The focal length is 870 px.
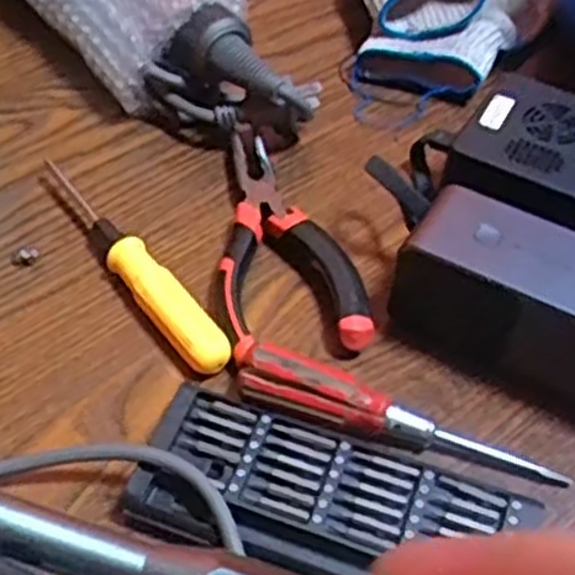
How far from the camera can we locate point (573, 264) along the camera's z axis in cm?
37.8

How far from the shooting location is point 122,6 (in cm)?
48.4

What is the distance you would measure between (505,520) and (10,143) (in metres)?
0.331

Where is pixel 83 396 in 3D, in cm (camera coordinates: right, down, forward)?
(-9.1, 4.9, 38.4)

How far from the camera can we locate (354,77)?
54.1cm

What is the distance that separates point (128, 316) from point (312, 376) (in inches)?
3.94

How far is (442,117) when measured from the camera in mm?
520

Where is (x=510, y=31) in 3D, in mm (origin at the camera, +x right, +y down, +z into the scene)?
(132, -152, 539)

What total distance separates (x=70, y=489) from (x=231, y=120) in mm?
220

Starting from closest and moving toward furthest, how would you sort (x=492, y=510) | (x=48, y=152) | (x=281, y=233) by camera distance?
(x=492, y=510) → (x=281, y=233) → (x=48, y=152)

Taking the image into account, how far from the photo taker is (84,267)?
0.434 m

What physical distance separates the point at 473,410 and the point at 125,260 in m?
0.175

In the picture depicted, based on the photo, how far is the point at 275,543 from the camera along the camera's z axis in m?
0.332

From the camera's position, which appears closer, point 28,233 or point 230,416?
point 230,416

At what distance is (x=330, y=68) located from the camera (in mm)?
549

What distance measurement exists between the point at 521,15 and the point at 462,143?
0.586 ft

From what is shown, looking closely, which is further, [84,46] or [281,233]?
[84,46]

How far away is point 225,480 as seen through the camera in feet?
1.135

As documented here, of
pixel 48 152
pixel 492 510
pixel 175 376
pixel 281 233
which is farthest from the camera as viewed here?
pixel 48 152

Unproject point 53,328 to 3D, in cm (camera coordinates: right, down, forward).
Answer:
(-11.1, 1.9, 40.7)

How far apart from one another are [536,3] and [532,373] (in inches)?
11.07

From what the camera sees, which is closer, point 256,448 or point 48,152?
point 256,448

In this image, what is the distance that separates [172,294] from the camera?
0.401m
